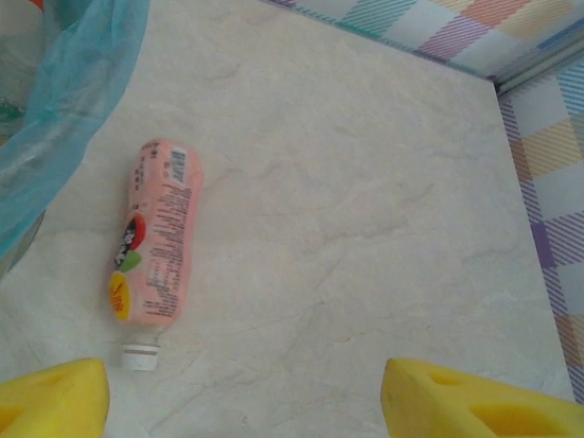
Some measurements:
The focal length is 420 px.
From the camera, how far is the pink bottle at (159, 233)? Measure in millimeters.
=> It's roughly 357 mm from the lens.
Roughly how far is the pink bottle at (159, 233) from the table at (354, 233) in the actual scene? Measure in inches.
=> Somewhere around 11.3 in.
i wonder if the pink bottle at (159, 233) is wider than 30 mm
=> yes
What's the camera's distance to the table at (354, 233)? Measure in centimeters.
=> 54.4 cm from the camera.
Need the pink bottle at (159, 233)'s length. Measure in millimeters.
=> It's about 202 mm long.
